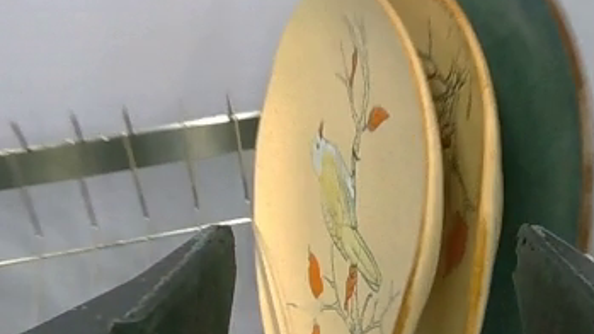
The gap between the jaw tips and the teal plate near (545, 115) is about 104 mm.
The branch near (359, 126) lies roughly 153 mm from the fingertips.
